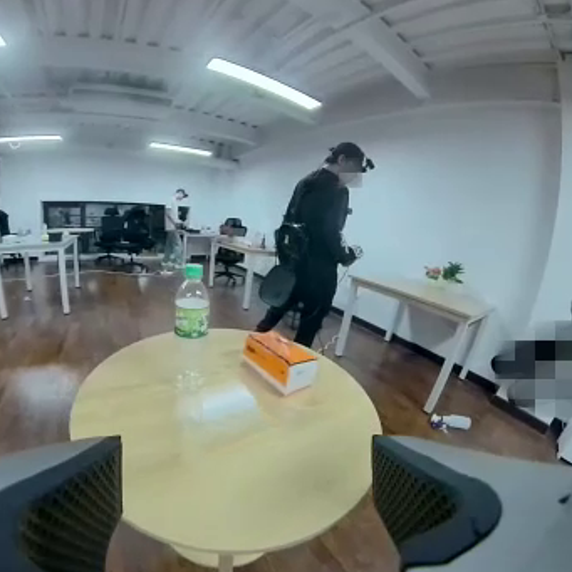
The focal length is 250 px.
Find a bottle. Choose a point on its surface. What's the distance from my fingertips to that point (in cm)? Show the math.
Where the fingertips would meet: at (272, 430), depth ≈ 11.0 cm
Bottle: at (193, 302), depth ≈ 42.0 cm
Forward = object depth - fingertip depth = 42.0 - 11.0 = 31.0 cm
Right of the fingertips ≈ -11.1 cm
Down from the fingertips ≈ -7.2 cm
Total distance = √(forward² + right² + down²) = √(31.0² + (-11.1)² + (-7.2)²) = 33.7 cm
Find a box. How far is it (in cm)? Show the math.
Location: (279, 363)
Edge pixels: (252, 334), (309, 384)
Size in pixels = √((309 - 252)² + (384 - 334)²) = 76 px
Physical size ≈ 16.4 cm
Distance from the camera = focal length × physical size / size in pixels = 250 × 16.4 / 76 = 53.9 cm
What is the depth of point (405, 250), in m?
2.52
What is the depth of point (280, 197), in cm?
426.1
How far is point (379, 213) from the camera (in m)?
2.72
